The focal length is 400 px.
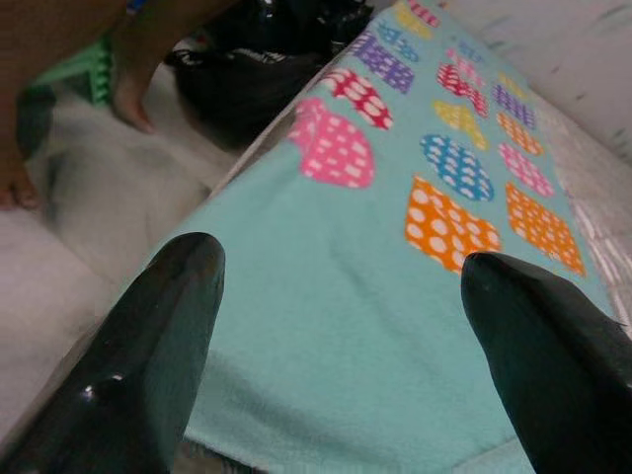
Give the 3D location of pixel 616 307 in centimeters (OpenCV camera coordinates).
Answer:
(40.6, 9.4, 55.8)

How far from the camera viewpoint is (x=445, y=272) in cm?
38.5

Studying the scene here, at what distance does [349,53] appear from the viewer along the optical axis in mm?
623

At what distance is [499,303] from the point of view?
84mm

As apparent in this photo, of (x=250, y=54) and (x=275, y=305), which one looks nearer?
(x=275, y=305)

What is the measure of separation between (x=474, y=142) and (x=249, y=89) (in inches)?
19.10

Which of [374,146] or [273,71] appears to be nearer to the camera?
[374,146]

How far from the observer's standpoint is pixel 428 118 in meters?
0.625

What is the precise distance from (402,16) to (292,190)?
766 mm

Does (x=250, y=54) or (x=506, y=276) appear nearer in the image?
(x=506, y=276)

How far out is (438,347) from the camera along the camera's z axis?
0.311 metres

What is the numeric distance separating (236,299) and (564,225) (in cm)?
60.1

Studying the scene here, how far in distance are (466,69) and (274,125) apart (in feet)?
2.189

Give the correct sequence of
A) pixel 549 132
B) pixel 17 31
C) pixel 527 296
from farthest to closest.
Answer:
pixel 549 132 > pixel 17 31 > pixel 527 296

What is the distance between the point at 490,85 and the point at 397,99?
1.653 ft

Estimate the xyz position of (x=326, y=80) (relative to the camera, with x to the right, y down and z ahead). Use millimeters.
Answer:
(6, -198, 504)

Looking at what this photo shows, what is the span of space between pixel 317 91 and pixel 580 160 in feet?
2.820

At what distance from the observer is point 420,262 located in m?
0.372

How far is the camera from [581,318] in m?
0.066

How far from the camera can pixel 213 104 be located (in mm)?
935

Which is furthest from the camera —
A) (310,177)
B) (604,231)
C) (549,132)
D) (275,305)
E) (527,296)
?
(549,132)

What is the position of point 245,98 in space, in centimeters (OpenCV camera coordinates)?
(-16.6, -30.7, 87.6)

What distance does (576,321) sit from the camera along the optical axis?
65mm
